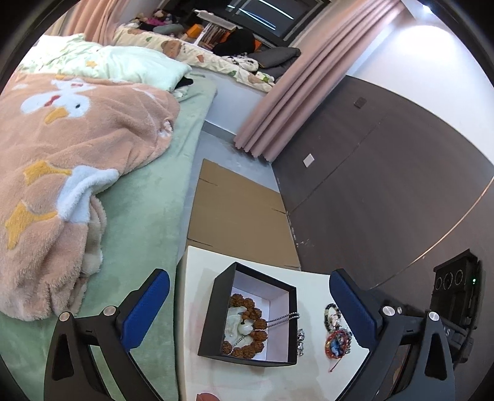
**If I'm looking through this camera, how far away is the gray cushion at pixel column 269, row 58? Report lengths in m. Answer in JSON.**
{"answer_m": 1.295}

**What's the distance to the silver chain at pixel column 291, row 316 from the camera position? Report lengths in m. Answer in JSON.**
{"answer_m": 0.226}

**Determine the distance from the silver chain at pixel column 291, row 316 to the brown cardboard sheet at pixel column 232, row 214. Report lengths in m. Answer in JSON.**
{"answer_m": 0.865}

